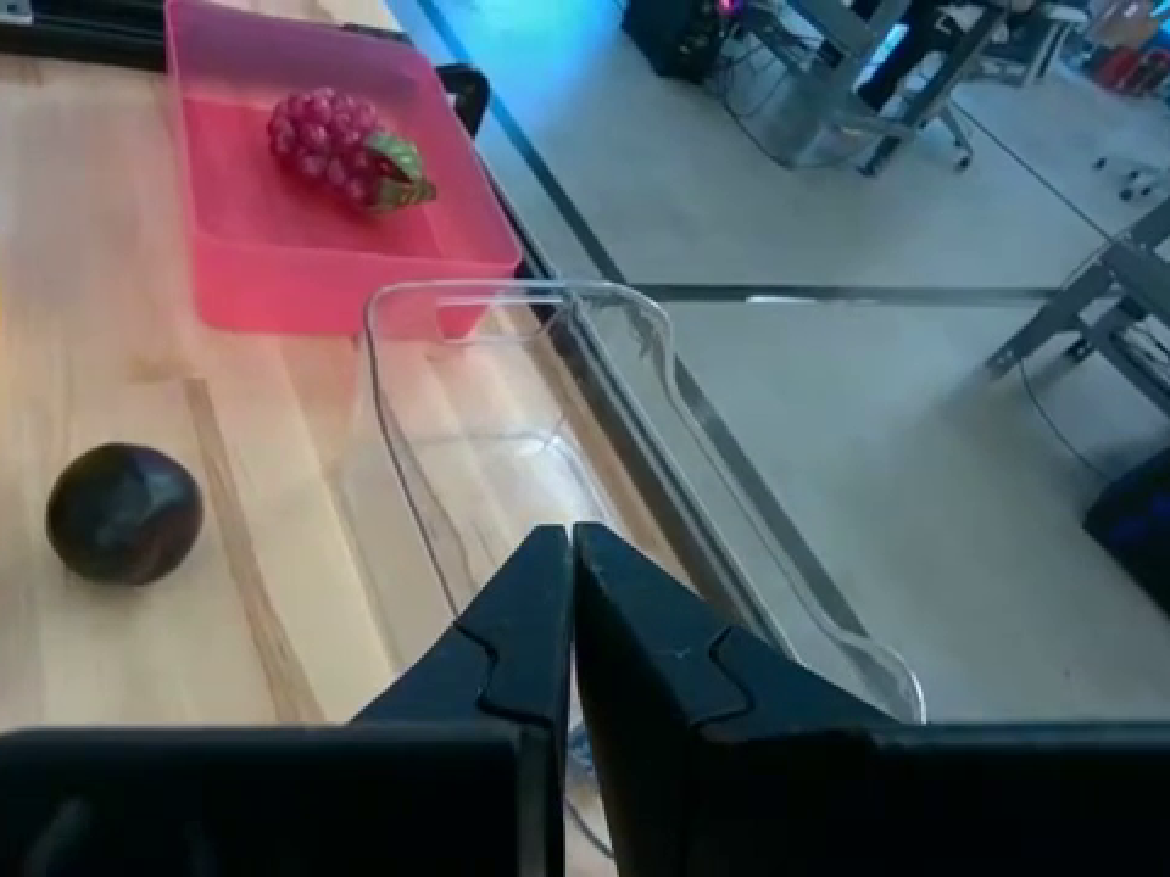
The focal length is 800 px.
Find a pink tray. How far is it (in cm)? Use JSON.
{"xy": [296, 259], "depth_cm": 41.0}
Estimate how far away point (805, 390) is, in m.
2.20
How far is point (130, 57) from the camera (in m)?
0.56
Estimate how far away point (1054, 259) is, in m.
3.53
